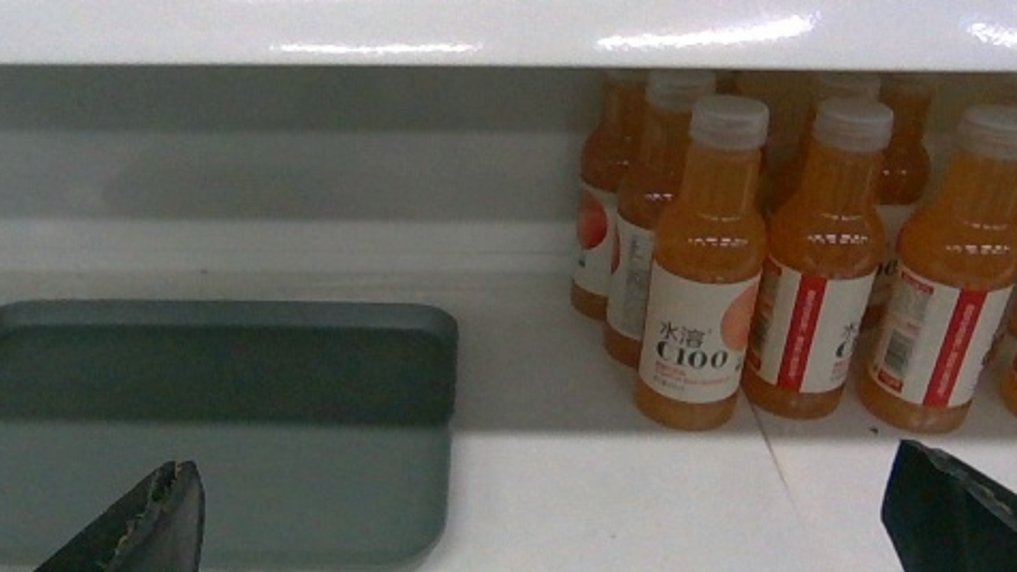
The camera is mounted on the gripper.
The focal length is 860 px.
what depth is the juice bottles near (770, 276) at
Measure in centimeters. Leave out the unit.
50.5
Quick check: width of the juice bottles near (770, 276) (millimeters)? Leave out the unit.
62
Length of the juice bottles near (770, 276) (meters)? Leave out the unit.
0.202
